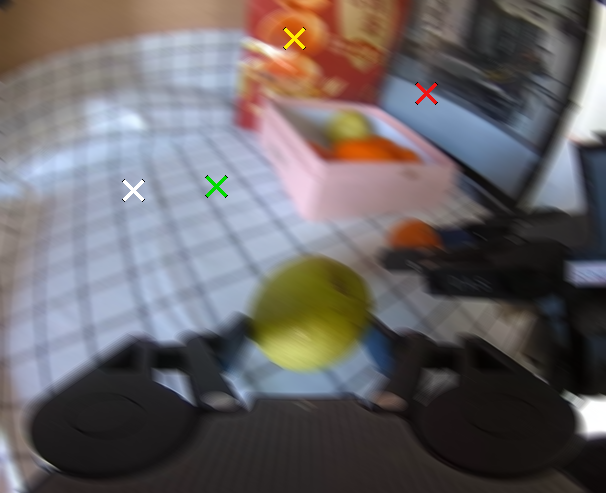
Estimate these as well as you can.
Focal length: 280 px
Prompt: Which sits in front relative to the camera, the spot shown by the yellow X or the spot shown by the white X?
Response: The spot shown by the white X.

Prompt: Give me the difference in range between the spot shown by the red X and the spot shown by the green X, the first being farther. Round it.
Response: 11 cm.

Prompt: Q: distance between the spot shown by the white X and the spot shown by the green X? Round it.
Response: 10 cm.

